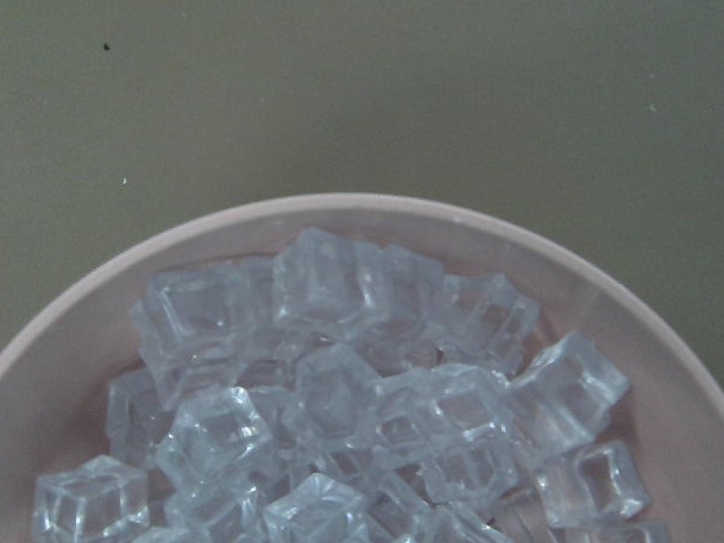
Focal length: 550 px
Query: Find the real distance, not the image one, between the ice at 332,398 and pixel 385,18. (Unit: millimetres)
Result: 152
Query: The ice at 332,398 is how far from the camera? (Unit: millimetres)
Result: 153
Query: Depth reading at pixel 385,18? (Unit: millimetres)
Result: 220
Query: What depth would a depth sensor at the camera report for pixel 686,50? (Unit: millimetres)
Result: 223
